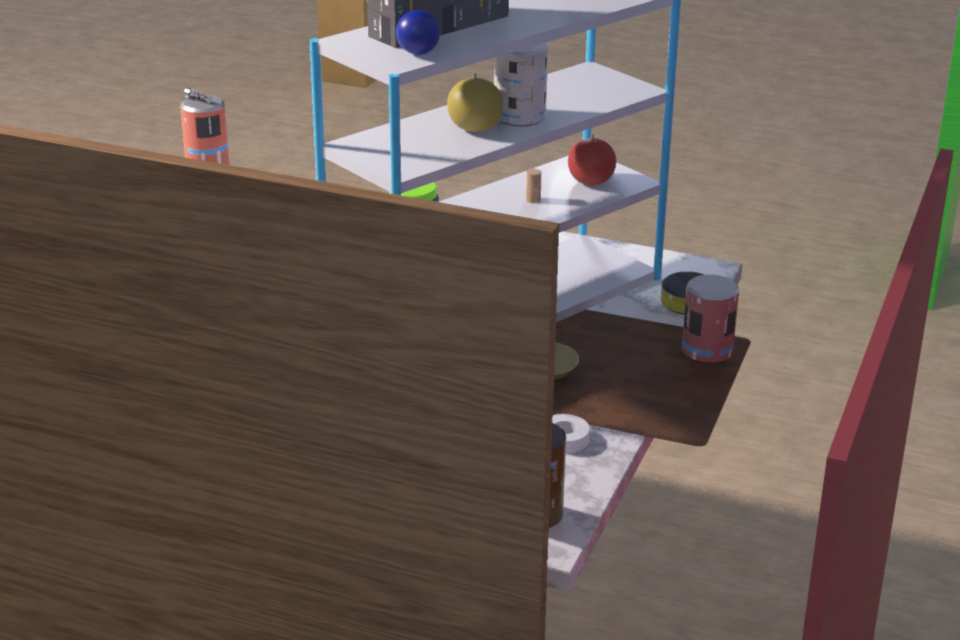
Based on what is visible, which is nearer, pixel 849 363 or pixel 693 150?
pixel 849 363

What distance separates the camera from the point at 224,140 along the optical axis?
243.0 cm

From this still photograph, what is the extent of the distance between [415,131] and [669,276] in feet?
1.589

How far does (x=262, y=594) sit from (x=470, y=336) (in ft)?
1.589

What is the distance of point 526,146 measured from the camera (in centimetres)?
220.8

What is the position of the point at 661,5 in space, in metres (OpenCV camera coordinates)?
(0.259, -0.449, 2.283)

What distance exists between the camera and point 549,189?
7.933 ft

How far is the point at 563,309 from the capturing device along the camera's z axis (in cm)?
239.9

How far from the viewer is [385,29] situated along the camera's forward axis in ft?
6.850

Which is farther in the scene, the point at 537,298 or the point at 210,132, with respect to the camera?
the point at 210,132

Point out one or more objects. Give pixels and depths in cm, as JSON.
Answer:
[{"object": "can", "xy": [523, 85], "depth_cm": 221.0}]

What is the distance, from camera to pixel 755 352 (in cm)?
373.3

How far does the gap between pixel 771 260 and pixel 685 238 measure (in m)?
0.244

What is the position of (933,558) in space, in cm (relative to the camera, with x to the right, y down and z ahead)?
(86.8, 45.6, 305.7)

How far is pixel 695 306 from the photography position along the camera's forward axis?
2.256 metres

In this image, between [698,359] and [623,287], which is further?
[623,287]

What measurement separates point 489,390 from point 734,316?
29.22 inches

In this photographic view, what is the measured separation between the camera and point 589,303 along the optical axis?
7.981ft
